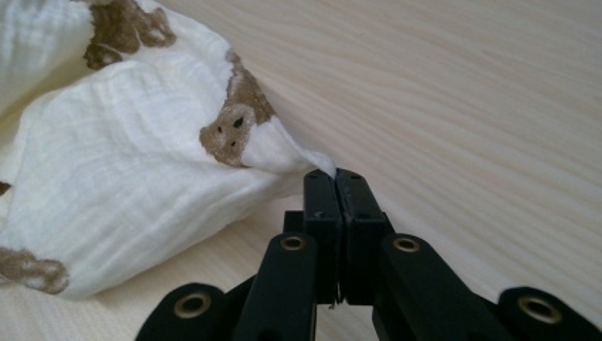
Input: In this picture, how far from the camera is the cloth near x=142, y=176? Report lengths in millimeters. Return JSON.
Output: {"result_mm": 107}
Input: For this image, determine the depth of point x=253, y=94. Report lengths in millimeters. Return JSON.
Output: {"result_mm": 104}
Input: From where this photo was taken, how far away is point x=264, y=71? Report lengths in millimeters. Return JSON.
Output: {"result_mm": 215}
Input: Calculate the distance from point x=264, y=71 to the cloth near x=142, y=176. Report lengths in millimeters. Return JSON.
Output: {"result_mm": 132}
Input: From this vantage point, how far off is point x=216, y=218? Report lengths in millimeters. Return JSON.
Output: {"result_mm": 111}
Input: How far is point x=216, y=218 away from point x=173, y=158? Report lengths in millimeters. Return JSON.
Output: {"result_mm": 29}
